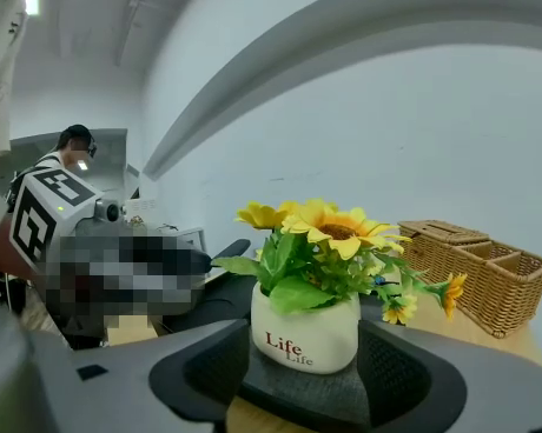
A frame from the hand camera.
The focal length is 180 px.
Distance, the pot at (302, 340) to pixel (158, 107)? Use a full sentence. Taking depth into account, the pot at (302, 340) and pixel (158, 107) are 1932 millimeters apart.
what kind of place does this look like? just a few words an indoor room with white walls
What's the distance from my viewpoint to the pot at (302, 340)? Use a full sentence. In this image, the depth of the pot at (302, 340) is roughly 142 millimeters.
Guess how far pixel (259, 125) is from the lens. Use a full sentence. The depth at pixel (259, 125) is 722 millimeters.
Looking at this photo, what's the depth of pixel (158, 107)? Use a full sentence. The depth at pixel (158, 107) is 1365 millimeters.
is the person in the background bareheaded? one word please no
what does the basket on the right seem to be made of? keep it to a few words woven wicker or rattan
